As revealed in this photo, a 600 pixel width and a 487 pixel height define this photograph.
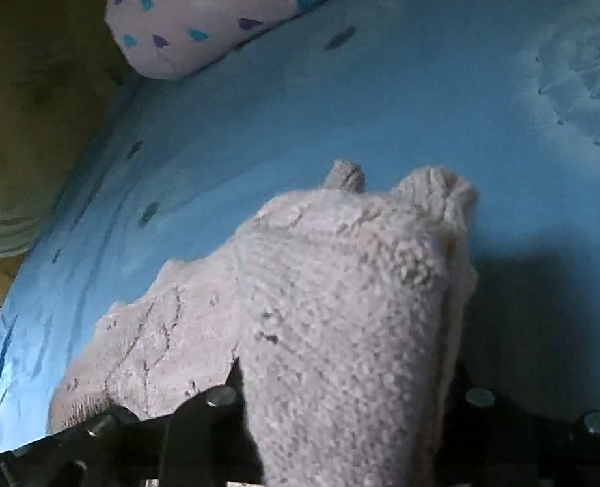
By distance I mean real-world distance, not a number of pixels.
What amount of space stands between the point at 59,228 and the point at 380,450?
1192 millimetres

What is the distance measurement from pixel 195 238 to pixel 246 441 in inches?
14.30

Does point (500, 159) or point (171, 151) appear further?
point (171, 151)

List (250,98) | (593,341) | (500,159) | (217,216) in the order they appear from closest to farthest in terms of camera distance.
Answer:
(593,341) < (500,159) < (217,216) < (250,98)

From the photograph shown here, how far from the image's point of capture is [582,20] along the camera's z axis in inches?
8.65

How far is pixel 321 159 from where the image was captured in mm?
350

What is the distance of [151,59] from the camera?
808 mm

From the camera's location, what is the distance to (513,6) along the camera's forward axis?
0.285 m

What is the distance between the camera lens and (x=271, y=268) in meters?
0.104

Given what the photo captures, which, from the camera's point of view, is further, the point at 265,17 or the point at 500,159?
the point at 265,17

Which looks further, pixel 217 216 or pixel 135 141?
pixel 135 141

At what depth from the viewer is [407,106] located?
31.0 centimetres

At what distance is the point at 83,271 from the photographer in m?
0.669

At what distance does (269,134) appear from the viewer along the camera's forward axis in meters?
0.448

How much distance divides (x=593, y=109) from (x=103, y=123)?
4.782ft

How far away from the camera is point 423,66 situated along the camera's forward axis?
0.326 meters

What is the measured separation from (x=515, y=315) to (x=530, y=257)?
0.107 ft

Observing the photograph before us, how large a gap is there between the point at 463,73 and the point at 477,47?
0.036m

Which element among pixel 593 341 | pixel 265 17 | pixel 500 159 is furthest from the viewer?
pixel 265 17

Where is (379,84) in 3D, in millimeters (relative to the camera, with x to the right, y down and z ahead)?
(74, -152, 357)

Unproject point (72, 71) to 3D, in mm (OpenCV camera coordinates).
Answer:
(-854, -606, 1195)

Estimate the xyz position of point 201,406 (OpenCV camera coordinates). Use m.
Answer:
(-0.024, 0.039, 0.089)

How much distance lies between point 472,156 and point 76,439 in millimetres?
255
